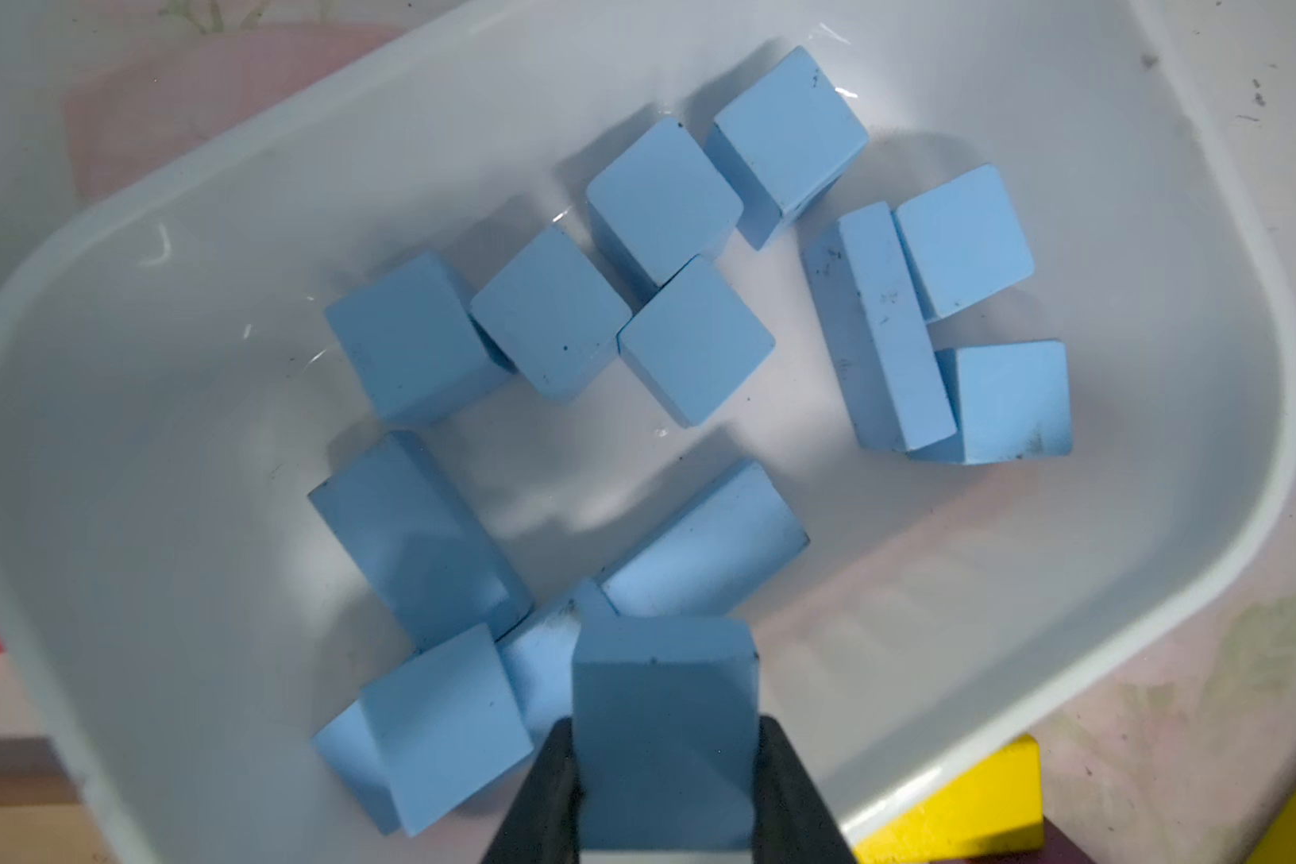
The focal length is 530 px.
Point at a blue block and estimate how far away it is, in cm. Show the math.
Position in the image: (785, 140)
Endpoints: (736, 97), (818, 195)
Span in the image = √((818 - 736)² + (195 - 97)²) = 128 px
Physical span ≈ 3.2 cm
Distance from the camera = focal length · physical span / span in the image = 530 · 3.2 / 128 = 13.2 cm
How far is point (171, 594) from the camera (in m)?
0.124
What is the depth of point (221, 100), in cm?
15.4
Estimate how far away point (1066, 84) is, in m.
0.125
